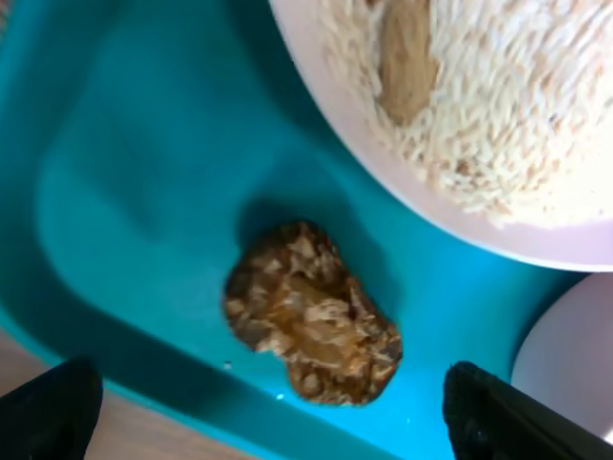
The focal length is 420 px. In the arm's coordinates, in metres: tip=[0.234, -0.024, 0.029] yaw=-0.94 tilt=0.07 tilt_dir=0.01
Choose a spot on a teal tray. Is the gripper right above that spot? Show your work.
Teal tray: at (109, 192)
Spot straight below the gripper: (268, 325)
Error right in the image: about -0.044 m
Error up in the image: about 0.032 m
Image right, in the arm's axes = (cos(yaw), sin(yaw)) = (cos(-0.94), sin(-0.94)) = (0.590, -0.808)
Image up, in the arm's axes = (-sin(yaw), cos(yaw)) = (0.808, 0.590)
Move = error right * image right + error up * image up = -0.044 * (0.590, -0.808) + 0.032 * (0.808, 0.590) = (0.000, 0.054) m
Target = tip + move = (0.234, -0.024) + (0.000, 0.054) = (0.234, 0.030) m
Length of the move = sqrt(0.000^2 + 0.054^2) = 0.054 m
Lined up (within 0.02 m)? 0.054 >= 0.02, so no
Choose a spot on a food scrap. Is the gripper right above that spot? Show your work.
Food scrap: at (312, 313)
Spot straight below the gripper: (268, 325)
Error right in the image: about 0.012 m
Error up in the image: about 0.003 m
Image right, in the arm's axes = (cos(yaw), sin(yaw)) = (cos(-0.94), sin(-0.94)) = (0.590, -0.808)
Image up, in the arm's axes = (-sin(yaw), cos(yaw)) = (0.808, 0.590)
Move = error right * image right + error up * image up = 0.012 * (0.590, -0.808) + 0.003 * (0.808, 0.590) = (0.010, -0.008) m
Target = tip + move = (0.234, -0.024) + (0.010, -0.008) = (0.244, -0.032) m
Length of the move = sqrt(0.010^2 + (-0.008)^2) = 0.013 m
Lined up (within 0.02 m)? 0.013 < 0.02, so yes
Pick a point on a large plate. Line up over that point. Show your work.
Large plate: at (580, 222)
Spot straight below the gripper: (268, 325)
Error right in the image: about 0.090 m
Error up in the image: about 0.025 m
Image right, in the arm's axes = (cos(yaw), sin(yaw)) = (cos(-0.94), sin(-0.94)) = (0.590, -0.808)
Image up, in the arm's axes = (-sin(yaw), cos(yaw)) = (0.808, 0.590)
Move = error right * image right + error up * image up = 0.090 * (0.590, -0.808) + 0.025 * (0.808, 0.590) = (0.073, -0.058) m
Target = tip + move = (0.234, -0.024) + (0.073, -0.058) = (0.307, -0.082) m
Length of the move = sqrt(0.073^2 + (-0.058)^2) = 0.093 m
Already lined up (within 0.02 m)? 0.093 >= 0.02, so no
